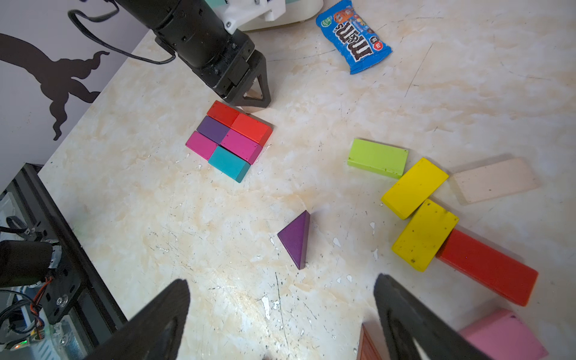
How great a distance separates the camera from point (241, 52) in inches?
8.57

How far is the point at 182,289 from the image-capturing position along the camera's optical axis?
9.1cm

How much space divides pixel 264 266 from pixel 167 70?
436 millimetres

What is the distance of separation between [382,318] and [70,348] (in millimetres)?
425

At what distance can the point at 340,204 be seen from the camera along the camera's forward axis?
0.244 meters

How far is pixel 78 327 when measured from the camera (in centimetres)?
29.4

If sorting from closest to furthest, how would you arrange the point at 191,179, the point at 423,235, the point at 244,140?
the point at 423,235, the point at 244,140, the point at 191,179

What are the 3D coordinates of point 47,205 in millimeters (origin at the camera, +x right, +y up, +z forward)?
(-480, -63, 415)

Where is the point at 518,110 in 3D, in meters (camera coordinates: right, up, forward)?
(0.260, 0.063, 0.220)

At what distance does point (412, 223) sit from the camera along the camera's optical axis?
20.2cm

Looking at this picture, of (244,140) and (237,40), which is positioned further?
(244,140)

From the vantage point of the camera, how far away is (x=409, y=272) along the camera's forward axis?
0.202 metres

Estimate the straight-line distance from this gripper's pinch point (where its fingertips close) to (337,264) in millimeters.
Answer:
150

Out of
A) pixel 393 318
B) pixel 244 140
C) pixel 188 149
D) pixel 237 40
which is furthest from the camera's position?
pixel 188 149

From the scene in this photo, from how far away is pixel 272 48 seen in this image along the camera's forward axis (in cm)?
36.7

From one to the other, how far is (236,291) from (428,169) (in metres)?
0.254

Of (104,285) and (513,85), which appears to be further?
(104,285)

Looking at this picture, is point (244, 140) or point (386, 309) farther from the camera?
point (244, 140)

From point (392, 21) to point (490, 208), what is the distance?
0.274 meters

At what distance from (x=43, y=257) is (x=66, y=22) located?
1.604 ft

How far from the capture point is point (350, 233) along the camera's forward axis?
0.231 metres

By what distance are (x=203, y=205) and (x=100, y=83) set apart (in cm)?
52.8

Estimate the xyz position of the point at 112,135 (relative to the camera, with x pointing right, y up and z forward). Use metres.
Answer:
(-0.356, 0.075, 0.428)

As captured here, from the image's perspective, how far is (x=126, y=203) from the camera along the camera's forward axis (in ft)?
1.150

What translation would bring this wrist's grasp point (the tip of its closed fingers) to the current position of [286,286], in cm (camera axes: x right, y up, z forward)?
(0.5, -7.1, 13.7)

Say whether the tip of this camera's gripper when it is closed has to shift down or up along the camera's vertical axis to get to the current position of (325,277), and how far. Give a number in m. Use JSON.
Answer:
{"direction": "down", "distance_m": 0.057}

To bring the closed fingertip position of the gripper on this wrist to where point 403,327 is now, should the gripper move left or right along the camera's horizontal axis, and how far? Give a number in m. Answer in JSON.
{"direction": "right", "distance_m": 0.047}
